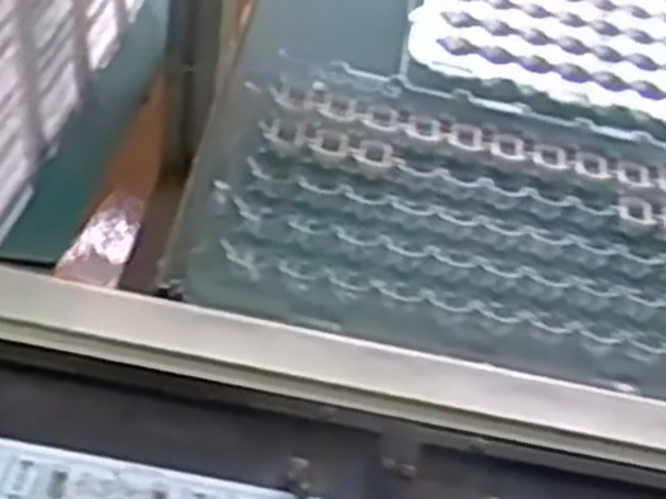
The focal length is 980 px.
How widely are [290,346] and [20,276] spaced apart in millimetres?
156

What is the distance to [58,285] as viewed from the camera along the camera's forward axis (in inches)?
21.68

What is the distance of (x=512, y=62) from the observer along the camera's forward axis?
29.03 inches

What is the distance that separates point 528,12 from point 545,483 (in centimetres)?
42.7

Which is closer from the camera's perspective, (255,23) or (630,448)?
(630,448)

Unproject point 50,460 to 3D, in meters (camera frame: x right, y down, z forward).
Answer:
(-0.137, 0.102, 0.481)

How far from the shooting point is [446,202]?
640 mm

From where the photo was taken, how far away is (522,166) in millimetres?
662

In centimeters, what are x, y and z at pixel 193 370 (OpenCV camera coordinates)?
(-7.5, 6.5, 53.0)

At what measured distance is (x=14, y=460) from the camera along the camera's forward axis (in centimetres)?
47.9

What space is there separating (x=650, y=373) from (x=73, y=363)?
32.7 cm

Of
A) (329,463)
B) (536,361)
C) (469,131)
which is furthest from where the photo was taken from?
(469,131)

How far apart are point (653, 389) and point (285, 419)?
21.8 centimetres

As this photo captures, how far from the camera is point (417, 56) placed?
737 millimetres

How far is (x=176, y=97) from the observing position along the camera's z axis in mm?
749

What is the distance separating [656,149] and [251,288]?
32.2 centimetres

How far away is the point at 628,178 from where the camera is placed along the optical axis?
2.192ft

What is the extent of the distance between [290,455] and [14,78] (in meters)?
0.263

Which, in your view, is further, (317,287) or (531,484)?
(317,287)

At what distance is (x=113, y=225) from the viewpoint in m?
1.340

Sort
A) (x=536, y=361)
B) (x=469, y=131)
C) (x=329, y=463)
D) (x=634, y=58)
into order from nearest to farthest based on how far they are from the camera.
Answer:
(x=329, y=463) → (x=536, y=361) → (x=469, y=131) → (x=634, y=58)

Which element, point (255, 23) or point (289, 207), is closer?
point (289, 207)

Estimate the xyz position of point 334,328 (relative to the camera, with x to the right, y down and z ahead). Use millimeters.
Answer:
(1, 45, 561)
